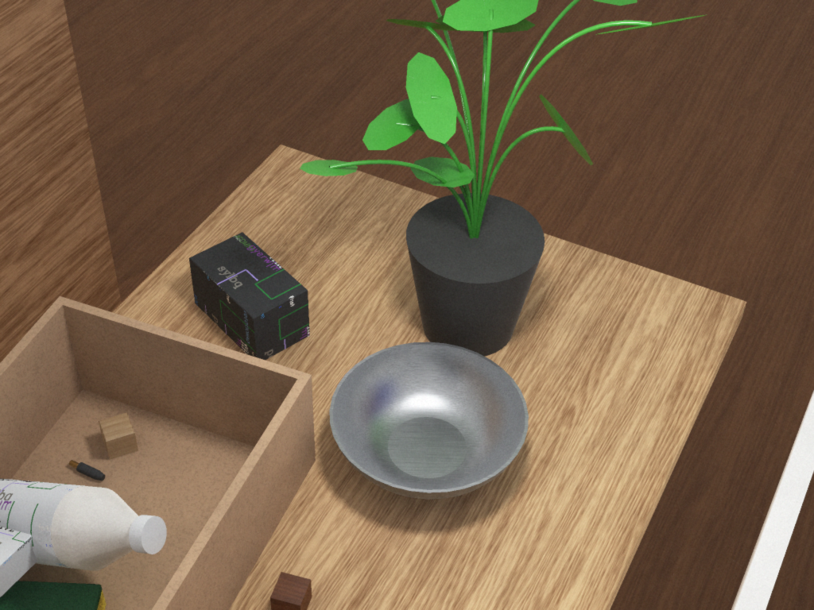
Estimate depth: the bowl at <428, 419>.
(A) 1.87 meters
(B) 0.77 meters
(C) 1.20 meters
C
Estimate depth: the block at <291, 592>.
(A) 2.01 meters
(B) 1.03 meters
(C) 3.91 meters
B
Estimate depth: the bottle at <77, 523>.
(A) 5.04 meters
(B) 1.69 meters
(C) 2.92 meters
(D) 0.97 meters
D
